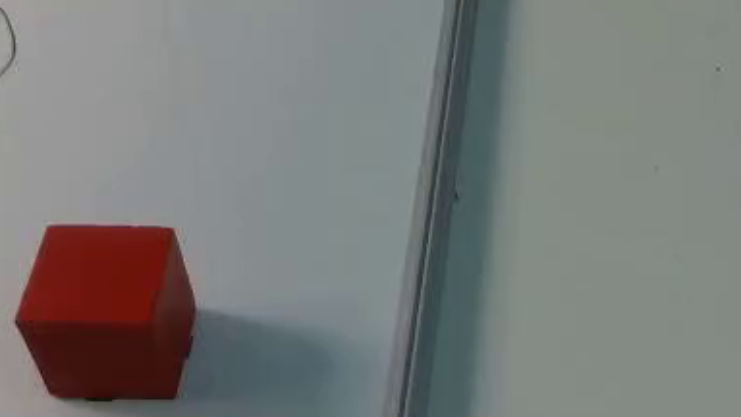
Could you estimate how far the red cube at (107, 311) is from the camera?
Approximately 43.2 centimeters.

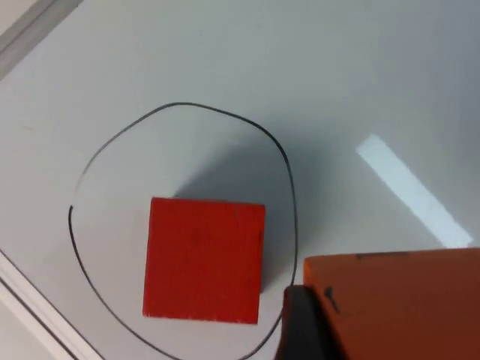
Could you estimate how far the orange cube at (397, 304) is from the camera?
Approximately 11.1 centimeters.

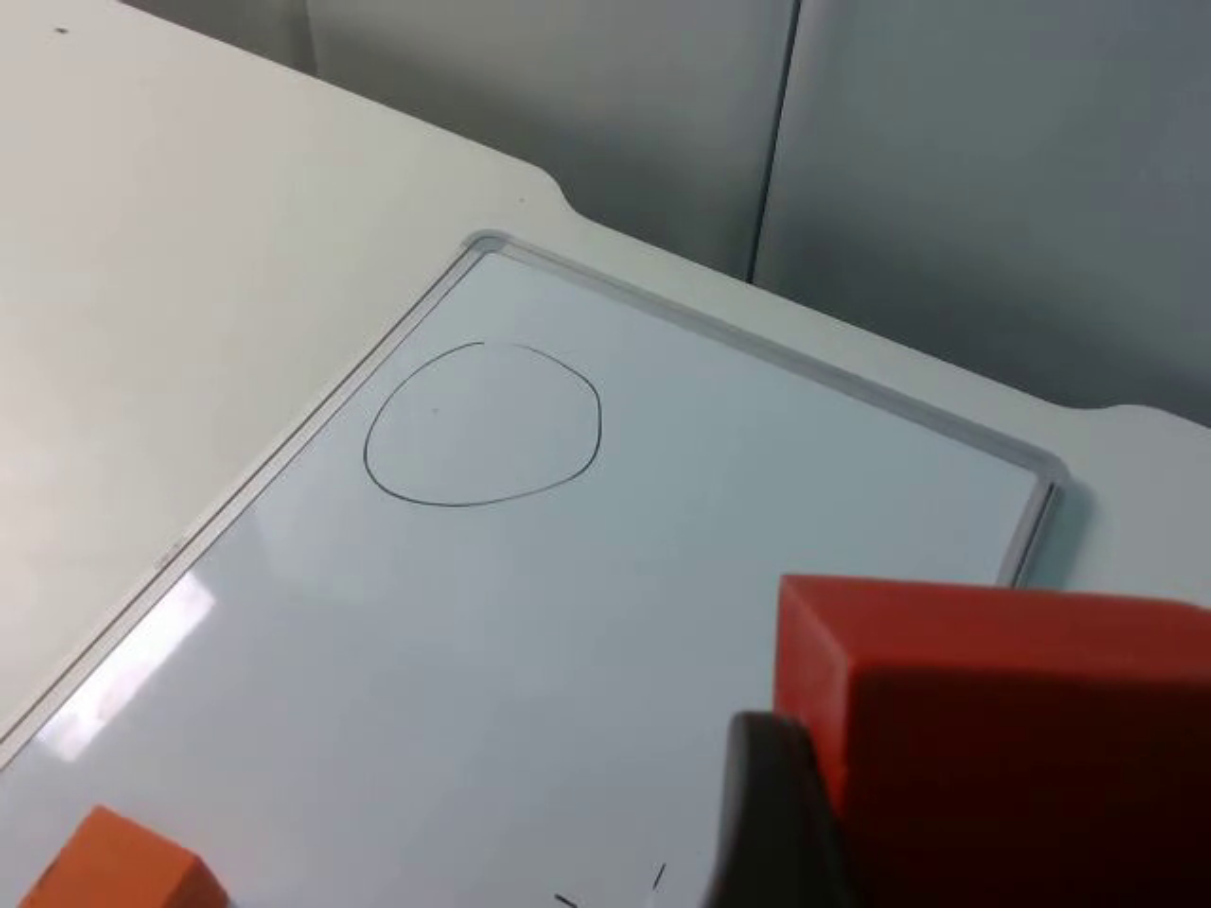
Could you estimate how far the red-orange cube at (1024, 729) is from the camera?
Approximately 9.5 centimeters.

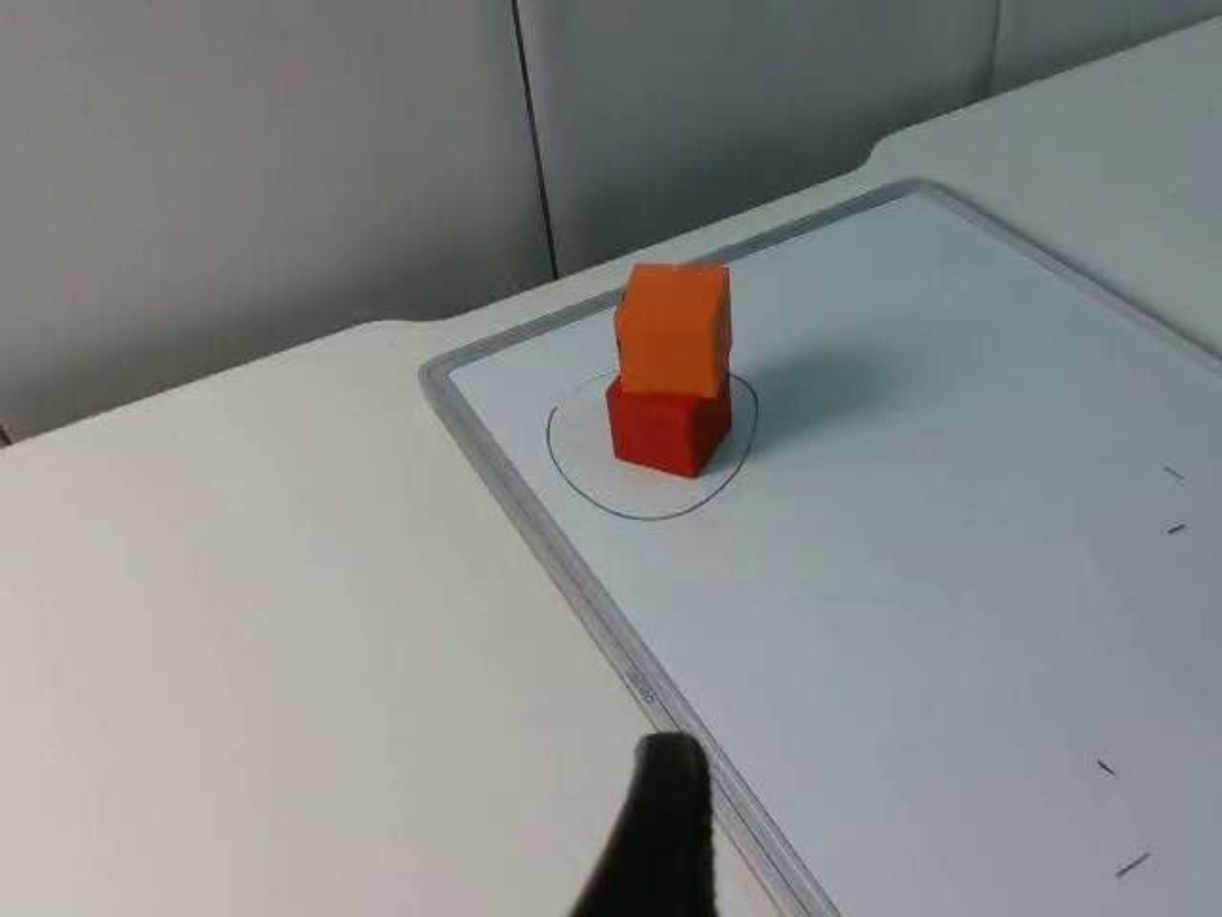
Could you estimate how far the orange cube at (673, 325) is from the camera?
Approximately 57.2 centimeters.

